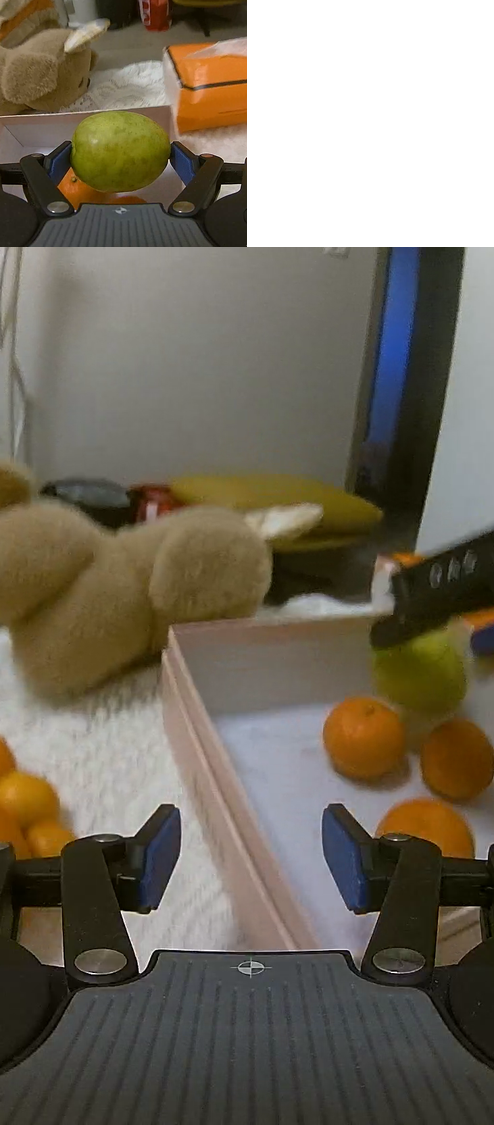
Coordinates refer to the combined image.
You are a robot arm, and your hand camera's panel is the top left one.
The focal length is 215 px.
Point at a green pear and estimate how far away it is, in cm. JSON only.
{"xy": [119, 151], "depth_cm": 10.9}
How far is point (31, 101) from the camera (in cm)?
24.2
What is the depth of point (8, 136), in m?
0.233
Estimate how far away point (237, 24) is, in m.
1.354
